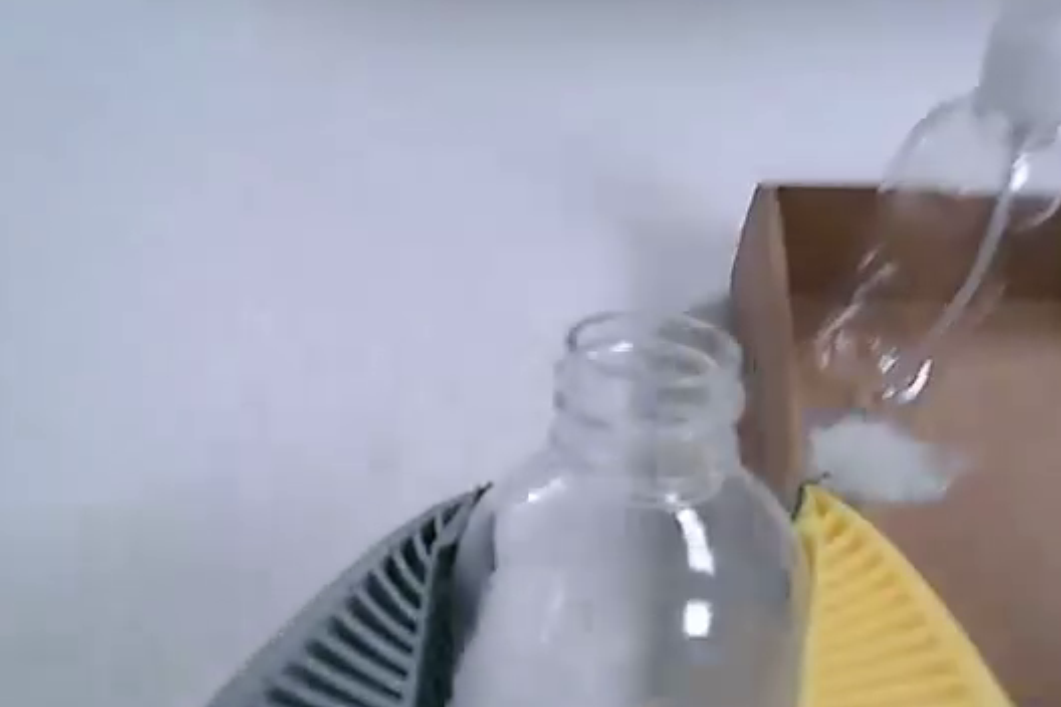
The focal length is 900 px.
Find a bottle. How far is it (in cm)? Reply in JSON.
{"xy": [625, 675], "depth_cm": 10.2}
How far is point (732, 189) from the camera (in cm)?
34.7
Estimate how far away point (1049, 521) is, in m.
0.277
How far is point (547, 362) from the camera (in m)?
0.302
